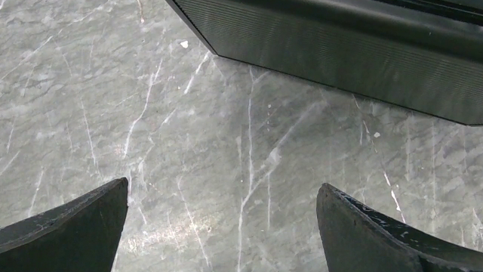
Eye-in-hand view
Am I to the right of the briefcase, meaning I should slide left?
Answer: no
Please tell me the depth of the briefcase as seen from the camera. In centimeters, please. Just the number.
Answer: 16.2
